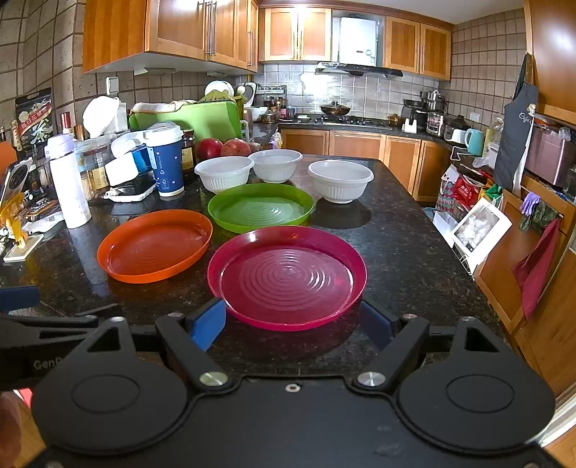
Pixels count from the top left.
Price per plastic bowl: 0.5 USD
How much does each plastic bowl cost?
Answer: Each plastic bowl costs 0.5 USD.
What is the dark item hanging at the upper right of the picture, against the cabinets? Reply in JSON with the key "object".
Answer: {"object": "apron"}
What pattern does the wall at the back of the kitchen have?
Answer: A grid of square tiles
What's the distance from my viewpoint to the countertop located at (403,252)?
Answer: 1.3 ft or so.
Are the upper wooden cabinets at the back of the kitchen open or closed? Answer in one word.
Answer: Closed
